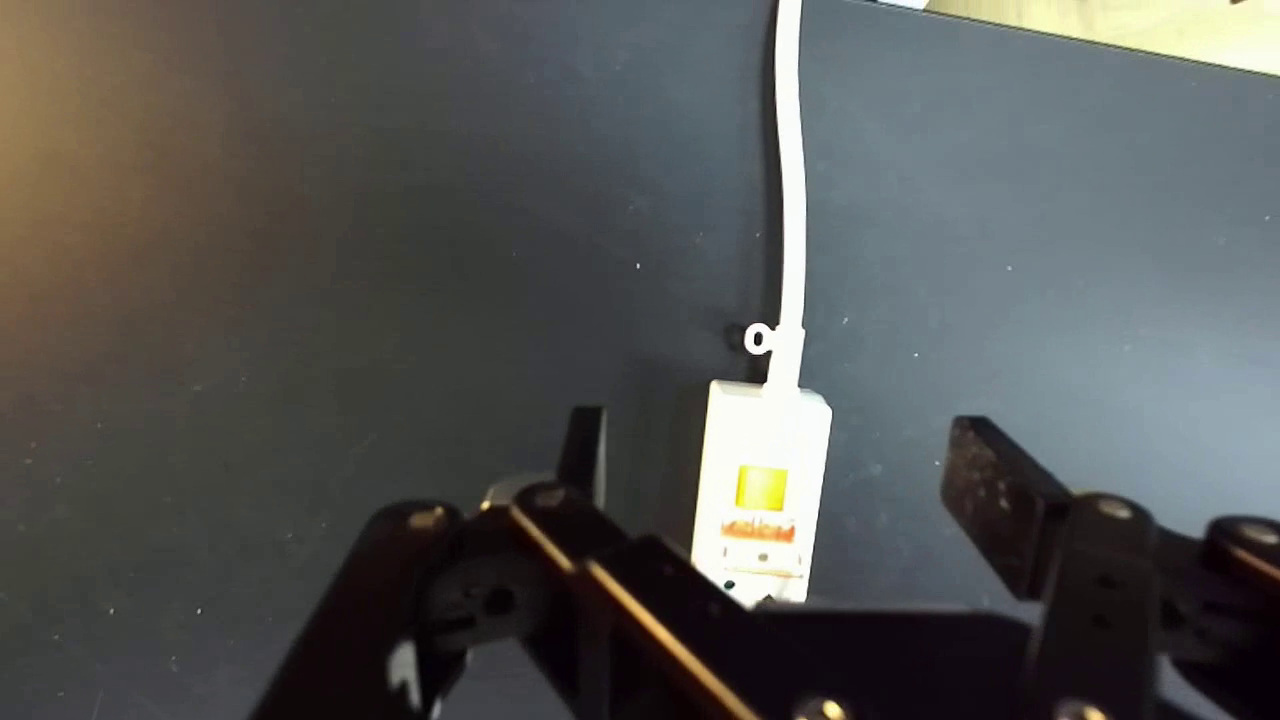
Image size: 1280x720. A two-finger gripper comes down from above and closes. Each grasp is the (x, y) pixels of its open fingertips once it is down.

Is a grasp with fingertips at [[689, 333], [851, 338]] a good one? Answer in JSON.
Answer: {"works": false, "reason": "slips"}

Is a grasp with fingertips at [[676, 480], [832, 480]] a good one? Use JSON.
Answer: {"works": true}

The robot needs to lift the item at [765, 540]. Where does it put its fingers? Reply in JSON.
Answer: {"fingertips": [[678, 436], [835, 451]]}

